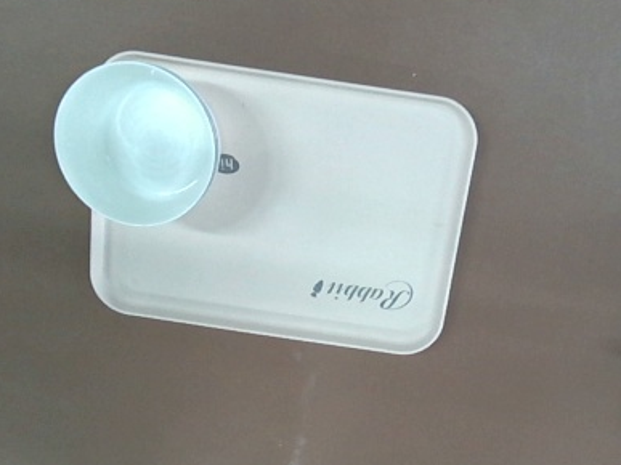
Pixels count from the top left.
Need the farther of the point at [332, 2] and the point at [236, 367] from the camera.
[1] the point at [236, 367]
[2] the point at [332, 2]
[1] the point at [236, 367]
Looking at this photo, what's the depth of the point at [302, 406]?
[1] 88.1 centimetres
[2] 56.8 centimetres
[2] 56.8 centimetres
Camera distance of the point at [265, 323]?
[1] 37.6 centimetres
[2] 25.6 centimetres
[3] 55.2 centimetres
[3] 55.2 centimetres
What distance separates the point at [202, 87] from the camera?
[1] 51.3 centimetres
[2] 90.3 centimetres
[1] 51.3 centimetres
Tell me the distance between the camera and the point at [461, 254].
[1] 51.8 centimetres
[2] 29.1 centimetres
[3] 9.1 centimetres
[4] 16.3 centimetres
[1] 51.8 centimetres
how far away is the point at [243, 64] from the camera in this shot
[1] 50.6 centimetres
[2] 88.6 centimetres
[1] 50.6 centimetres
